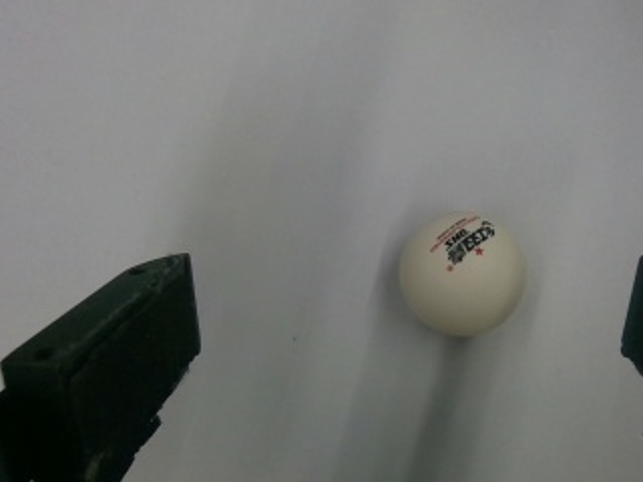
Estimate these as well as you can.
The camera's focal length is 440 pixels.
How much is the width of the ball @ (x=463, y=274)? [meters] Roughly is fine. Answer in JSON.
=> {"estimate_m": 0.04}
